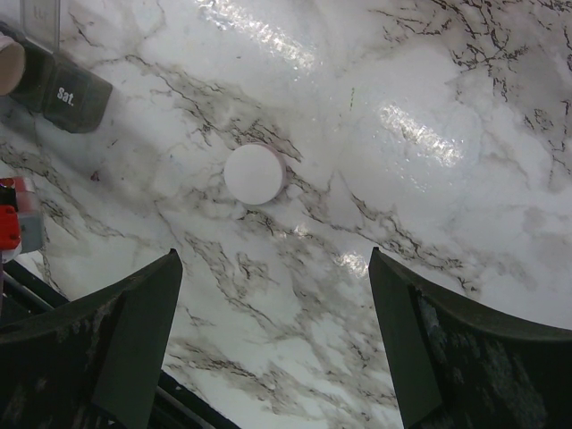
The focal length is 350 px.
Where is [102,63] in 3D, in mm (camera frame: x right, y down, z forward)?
(-127, -104, 236)

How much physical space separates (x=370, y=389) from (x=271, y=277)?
0.361 ft

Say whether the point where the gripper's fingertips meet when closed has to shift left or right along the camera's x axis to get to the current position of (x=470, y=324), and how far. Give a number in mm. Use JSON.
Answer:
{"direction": "right", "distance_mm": 44}

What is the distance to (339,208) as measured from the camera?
0.23 m

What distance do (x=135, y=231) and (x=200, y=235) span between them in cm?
5.2

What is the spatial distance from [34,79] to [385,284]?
0.25m

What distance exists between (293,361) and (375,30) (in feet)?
0.75

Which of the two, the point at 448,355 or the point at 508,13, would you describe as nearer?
the point at 448,355

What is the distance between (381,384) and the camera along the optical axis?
25.2cm

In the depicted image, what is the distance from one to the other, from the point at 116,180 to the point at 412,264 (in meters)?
0.21

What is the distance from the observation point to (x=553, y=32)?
7.32 inches

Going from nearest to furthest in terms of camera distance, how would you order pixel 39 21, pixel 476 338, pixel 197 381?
pixel 476 338 < pixel 39 21 < pixel 197 381

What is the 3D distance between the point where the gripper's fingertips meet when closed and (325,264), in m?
0.10

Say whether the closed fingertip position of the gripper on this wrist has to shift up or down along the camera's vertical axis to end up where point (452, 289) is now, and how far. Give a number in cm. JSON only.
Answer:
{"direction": "down", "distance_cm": 2.8}

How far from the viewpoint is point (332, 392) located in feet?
0.86

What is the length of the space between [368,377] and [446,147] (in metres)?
0.17

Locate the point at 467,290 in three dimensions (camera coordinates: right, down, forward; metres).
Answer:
(0.116, 0.048, 0.225)

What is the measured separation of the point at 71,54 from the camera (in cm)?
23.9

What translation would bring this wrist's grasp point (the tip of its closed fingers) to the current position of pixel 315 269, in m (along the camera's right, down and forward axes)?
(0.024, 0.017, 0.092)

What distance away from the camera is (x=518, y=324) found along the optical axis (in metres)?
0.07

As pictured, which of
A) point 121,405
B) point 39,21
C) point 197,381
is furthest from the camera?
point 197,381

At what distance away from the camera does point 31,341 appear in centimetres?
6.6

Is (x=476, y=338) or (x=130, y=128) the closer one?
(x=476, y=338)

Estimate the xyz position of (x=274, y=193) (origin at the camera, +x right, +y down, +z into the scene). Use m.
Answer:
(-0.009, -0.015, 0.223)

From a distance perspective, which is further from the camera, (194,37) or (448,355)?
(194,37)

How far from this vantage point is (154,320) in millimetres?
121

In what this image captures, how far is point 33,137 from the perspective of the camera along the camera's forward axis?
25.9 centimetres
